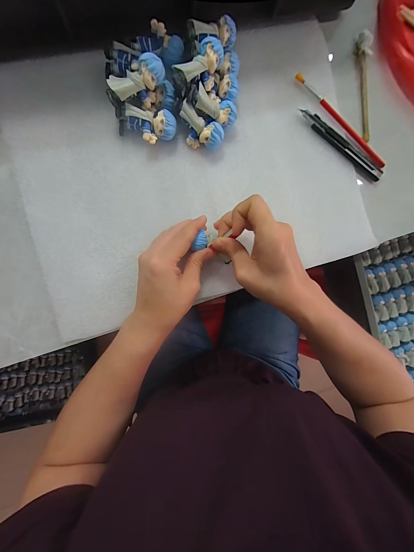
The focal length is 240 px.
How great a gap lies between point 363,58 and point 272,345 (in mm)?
472

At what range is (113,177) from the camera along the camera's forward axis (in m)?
0.275

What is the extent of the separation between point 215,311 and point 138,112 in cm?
43.0

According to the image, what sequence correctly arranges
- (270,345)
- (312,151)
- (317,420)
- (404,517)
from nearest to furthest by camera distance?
(404,517) < (317,420) < (312,151) < (270,345)

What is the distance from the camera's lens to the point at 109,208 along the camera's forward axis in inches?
10.81

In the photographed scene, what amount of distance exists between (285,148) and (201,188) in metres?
0.121

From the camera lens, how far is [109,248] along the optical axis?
0.900 ft

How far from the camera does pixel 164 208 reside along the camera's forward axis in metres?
0.284

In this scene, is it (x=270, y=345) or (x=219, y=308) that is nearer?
(x=270, y=345)

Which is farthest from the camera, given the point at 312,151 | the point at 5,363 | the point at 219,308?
the point at 219,308

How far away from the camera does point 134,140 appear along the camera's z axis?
0.914 ft

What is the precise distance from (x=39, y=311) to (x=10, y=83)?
0.253 m

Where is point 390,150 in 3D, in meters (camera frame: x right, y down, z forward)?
(0.253, -0.174, 0.331)

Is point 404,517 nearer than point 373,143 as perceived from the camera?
Yes

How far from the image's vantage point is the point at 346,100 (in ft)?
1.061

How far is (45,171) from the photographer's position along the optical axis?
0.865ft

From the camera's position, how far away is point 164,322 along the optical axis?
233 millimetres

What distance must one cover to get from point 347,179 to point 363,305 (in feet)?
0.936

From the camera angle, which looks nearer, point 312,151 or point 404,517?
point 404,517

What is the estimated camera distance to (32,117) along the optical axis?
0.869ft

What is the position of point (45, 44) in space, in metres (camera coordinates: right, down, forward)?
(-0.176, -0.252, 0.260)

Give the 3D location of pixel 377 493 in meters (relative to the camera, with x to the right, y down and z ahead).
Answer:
(0.123, 0.156, 0.172)

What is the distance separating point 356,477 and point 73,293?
30.3 cm
